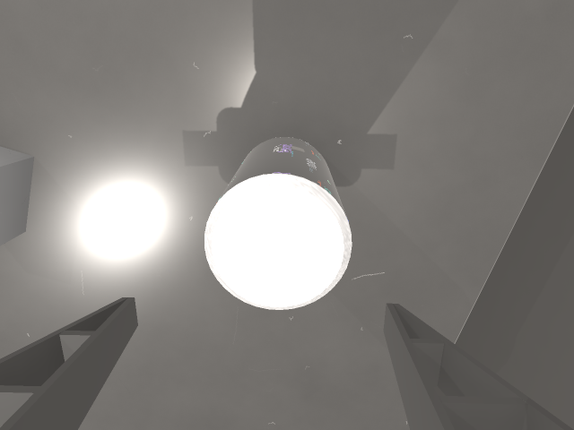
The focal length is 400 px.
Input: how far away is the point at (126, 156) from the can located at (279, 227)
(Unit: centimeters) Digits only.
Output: 16.7
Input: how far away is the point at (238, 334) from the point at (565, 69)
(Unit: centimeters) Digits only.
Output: 30.9
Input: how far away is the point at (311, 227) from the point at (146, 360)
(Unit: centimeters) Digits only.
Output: 24.6
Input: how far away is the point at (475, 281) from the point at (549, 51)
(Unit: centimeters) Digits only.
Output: 17.2
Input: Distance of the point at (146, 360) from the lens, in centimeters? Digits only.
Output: 34.3
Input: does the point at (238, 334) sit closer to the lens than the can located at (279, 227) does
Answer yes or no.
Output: no
